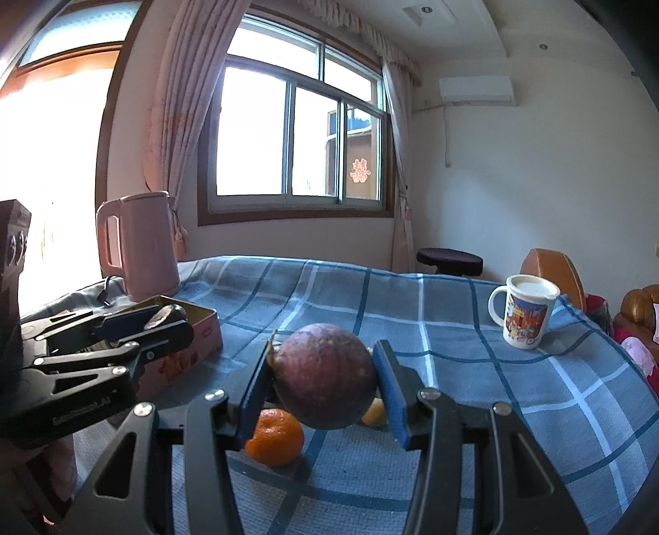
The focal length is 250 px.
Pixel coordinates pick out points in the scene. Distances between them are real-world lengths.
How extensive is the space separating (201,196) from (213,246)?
0.919 feet

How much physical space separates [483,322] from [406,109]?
2.538 metres

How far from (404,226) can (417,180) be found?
0.586m

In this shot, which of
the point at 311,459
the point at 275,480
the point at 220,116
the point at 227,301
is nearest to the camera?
the point at 275,480

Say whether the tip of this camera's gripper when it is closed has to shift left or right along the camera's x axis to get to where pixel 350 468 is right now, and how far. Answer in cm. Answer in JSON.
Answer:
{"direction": "right", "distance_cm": 2.1}

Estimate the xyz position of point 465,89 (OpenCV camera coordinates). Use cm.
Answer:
(140.1, -187.1, 161.2)

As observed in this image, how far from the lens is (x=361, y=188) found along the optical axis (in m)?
2.222

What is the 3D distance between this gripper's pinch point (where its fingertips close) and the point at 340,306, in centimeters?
30.9

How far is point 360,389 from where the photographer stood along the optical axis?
92mm

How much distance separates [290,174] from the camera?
1.570m

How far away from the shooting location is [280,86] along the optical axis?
1.342 metres

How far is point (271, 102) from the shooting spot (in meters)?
1.343

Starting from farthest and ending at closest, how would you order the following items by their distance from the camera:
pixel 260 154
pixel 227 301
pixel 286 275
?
pixel 260 154, pixel 286 275, pixel 227 301

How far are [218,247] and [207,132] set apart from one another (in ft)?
2.107

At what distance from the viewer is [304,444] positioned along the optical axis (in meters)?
0.177

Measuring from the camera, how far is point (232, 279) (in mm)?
514

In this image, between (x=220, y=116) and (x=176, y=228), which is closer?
(x=176, y=228)

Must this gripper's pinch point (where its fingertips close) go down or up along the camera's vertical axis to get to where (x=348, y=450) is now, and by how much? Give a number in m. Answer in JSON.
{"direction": "down", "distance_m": 0.100}

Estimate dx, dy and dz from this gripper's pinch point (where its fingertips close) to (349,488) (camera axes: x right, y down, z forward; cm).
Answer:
(1.8, 11.2, 0.5)

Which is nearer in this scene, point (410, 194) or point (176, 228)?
point (176, 228)

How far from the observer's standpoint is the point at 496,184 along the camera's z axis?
6.044 feet

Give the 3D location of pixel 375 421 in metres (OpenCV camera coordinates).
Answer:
(0.045, 0.119, 0.189)

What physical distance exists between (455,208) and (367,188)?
0.931 meters

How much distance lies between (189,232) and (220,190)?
0.323 m

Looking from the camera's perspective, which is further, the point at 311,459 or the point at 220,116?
the point at 220,116

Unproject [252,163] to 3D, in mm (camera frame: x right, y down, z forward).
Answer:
(-430, -734, 1399)

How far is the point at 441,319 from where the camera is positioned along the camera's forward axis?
15.55 inches
